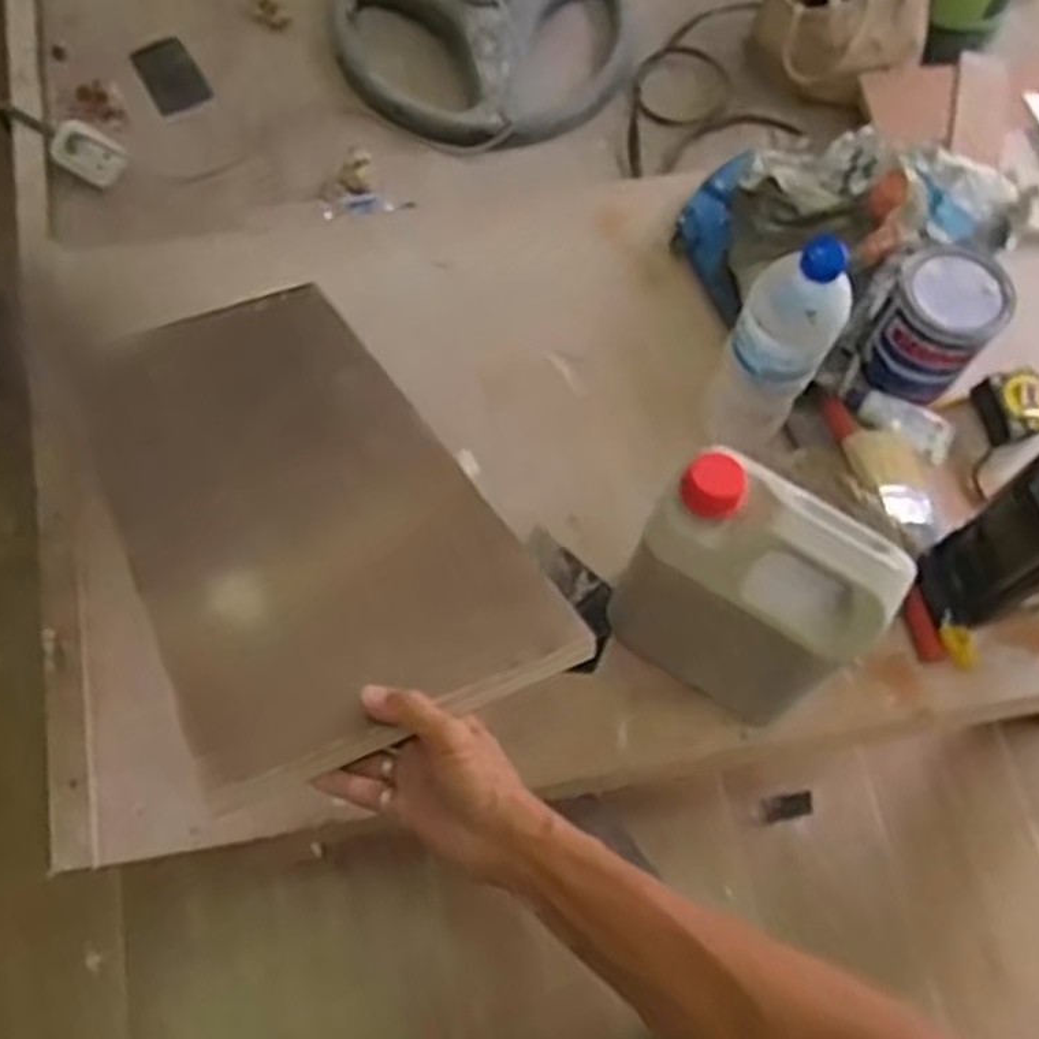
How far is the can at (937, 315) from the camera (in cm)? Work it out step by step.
Endpoints: (978, 252), (898, 398)
Physical size ≈ 15.3 cm
Size in the image = √((978 - 898)² + (398 - 252)²) = 166 px
Focal length ≈ 1060 px
Distance from the camera = focal length · physical size / size in the image = 1060 · 15.3 / 166 = 97.7 cm
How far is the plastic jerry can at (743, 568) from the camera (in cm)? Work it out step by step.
Endpoints: (651, 511), (874, 645)
Physical size ≈ 20.3 cm
Size in the image = √((874 - 651)² + (645 - 511)²) = 260 px
Distance from the camera = focal length · physical size / size in the image = 1060 · 20.3 / 260 = 82.8 cm
